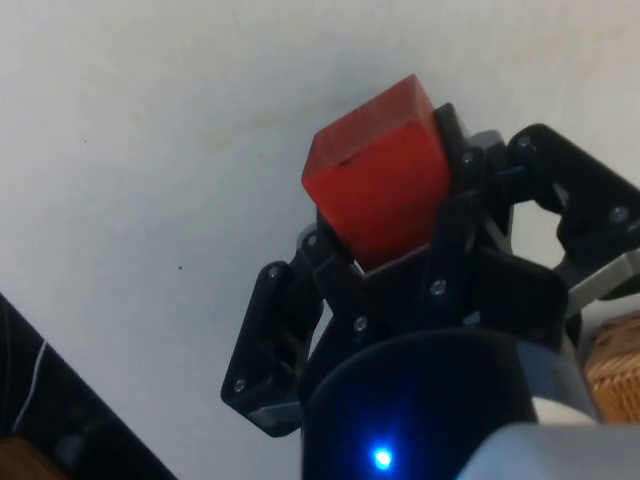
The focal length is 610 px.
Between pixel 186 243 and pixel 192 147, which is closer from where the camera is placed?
pixel 192 147

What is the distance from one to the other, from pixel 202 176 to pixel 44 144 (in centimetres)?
10.8

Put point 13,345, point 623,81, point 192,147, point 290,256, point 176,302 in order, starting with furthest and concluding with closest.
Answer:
point 13,345
point 176,302
point 290,256
point 192,147
point 623,81

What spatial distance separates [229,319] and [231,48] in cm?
22.2

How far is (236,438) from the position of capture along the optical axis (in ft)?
1.933

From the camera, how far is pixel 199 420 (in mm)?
579

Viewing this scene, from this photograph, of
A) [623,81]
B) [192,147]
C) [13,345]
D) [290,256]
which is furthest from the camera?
[13,345]

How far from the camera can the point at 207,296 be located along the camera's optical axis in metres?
0.477

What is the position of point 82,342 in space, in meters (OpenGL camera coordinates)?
(-0.208, -0.080, -0.533)

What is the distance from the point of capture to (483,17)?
32.1 cm

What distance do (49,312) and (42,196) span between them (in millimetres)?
122

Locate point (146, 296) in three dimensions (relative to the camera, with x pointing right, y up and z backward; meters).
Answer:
(-0.140, -0.037, -0.487)

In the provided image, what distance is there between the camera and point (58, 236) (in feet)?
1.510

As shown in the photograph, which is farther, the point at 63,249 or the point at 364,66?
the point at 63,249

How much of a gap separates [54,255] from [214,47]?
0.736ft

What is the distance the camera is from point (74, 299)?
1.642 feet

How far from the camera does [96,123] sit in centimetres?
39.5

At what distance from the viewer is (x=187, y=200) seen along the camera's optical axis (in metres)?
0.422

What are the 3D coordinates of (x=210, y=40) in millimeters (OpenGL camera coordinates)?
(-64, 120, -350)

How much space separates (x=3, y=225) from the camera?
462mm

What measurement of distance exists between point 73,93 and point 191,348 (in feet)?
0.754

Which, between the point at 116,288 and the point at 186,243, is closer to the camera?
the point at 186,243

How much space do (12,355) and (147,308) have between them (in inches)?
32.16
